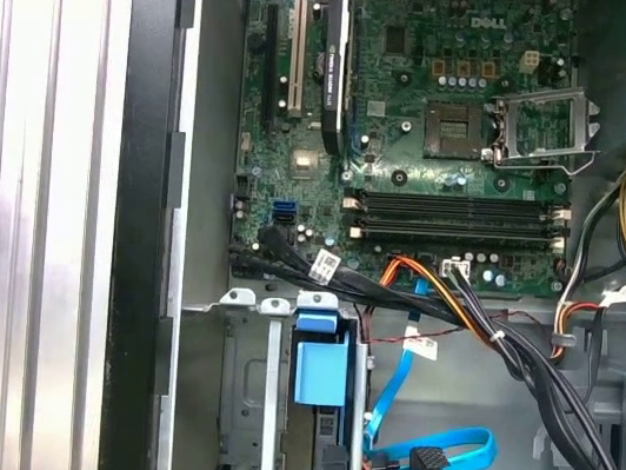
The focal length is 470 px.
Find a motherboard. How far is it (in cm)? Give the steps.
Pixel: (388, 120)
Opposite edges: (242, 129), (546, 148)
Span in pixels = √((546 − 242)² + (148 − 129)²) = 305 px
True span ≈ 22.0 cm
Distance = focal length × true span ÷ span in pixels = 470 × 22.0 ÷ 305 = 33.9 cm
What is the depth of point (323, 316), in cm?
19.9
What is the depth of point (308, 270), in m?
0.277
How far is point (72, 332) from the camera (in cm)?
36.0
